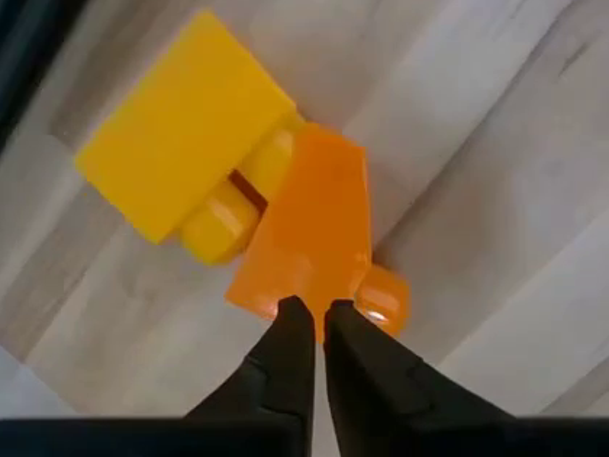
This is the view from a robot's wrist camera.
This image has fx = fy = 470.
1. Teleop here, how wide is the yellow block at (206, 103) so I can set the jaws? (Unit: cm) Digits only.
3.7
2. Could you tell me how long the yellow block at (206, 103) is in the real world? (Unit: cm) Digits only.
6.2
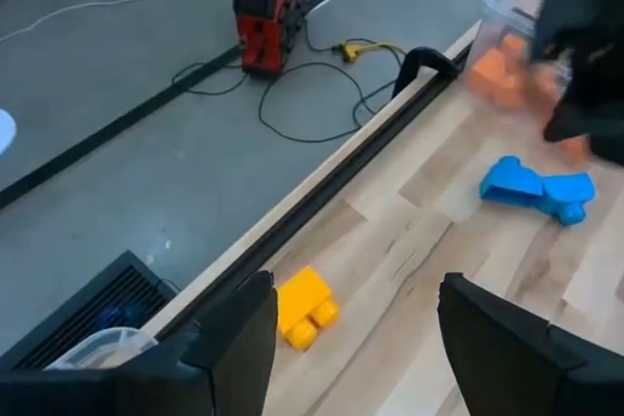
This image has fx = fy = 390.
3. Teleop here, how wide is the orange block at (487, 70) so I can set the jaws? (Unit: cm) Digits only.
4.2
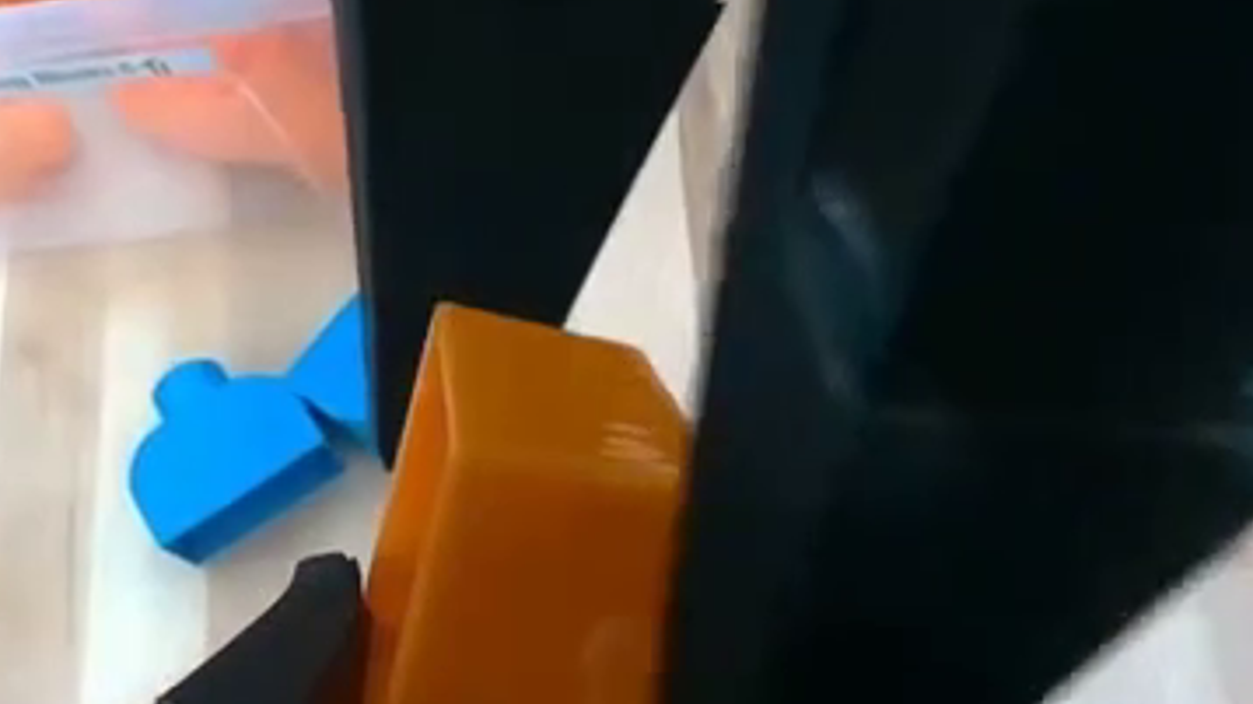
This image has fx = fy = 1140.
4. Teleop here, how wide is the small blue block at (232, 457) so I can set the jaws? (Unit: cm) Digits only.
6.2
